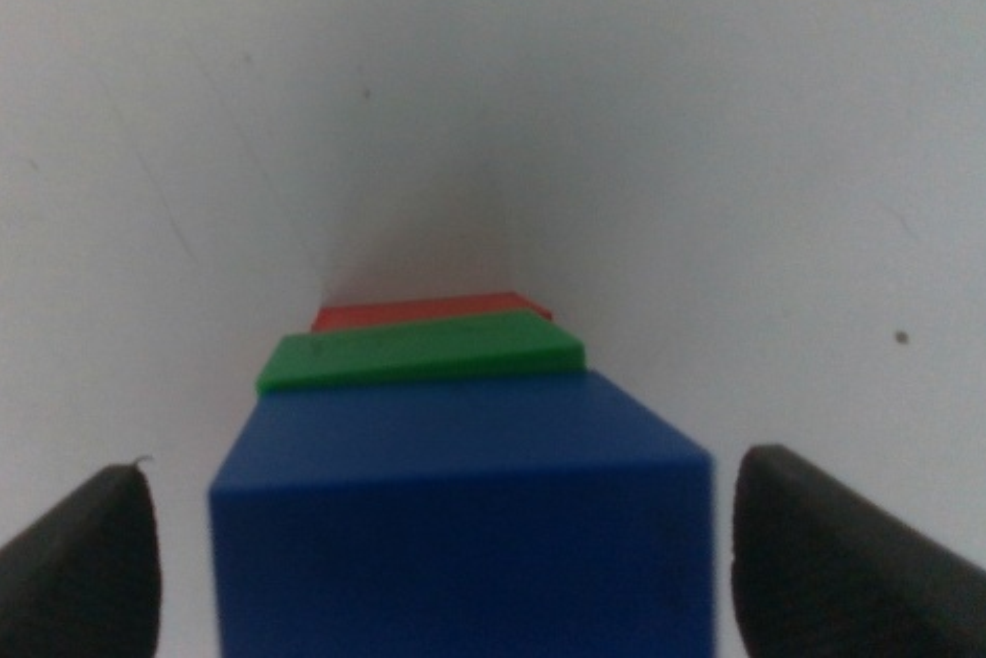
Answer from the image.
the blue cube depth estimate (centimeters):
12
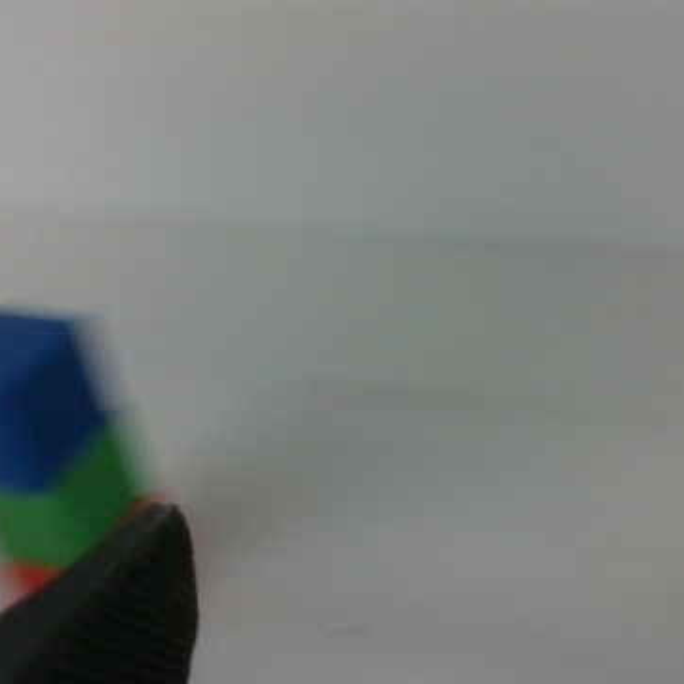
the blue cube depth estimate (centimeters):
32
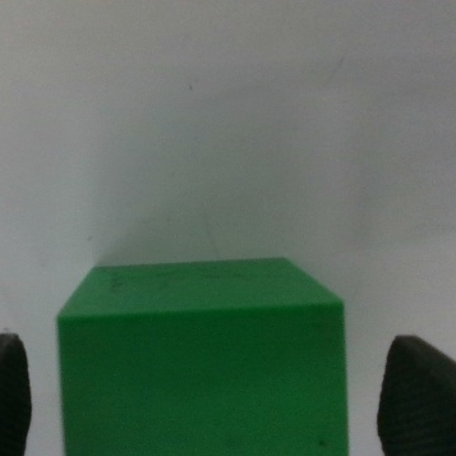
the green cube depth estimate (centimeters):
10
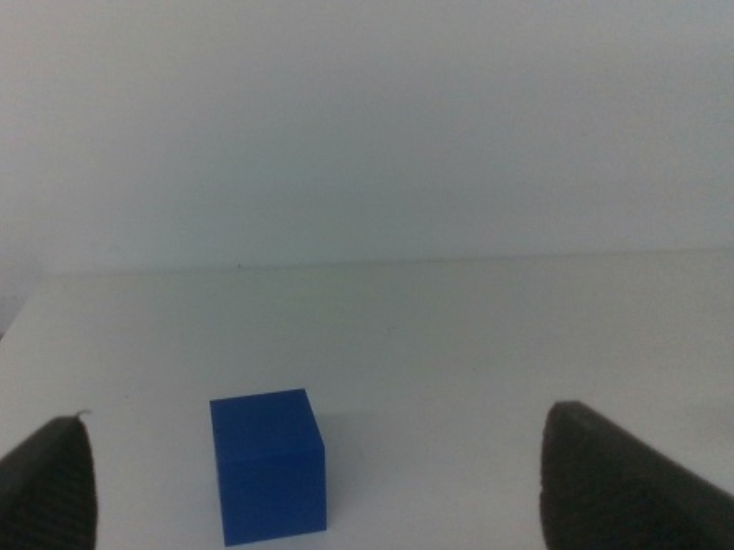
the blue cube depth estimate (centimeters):
33
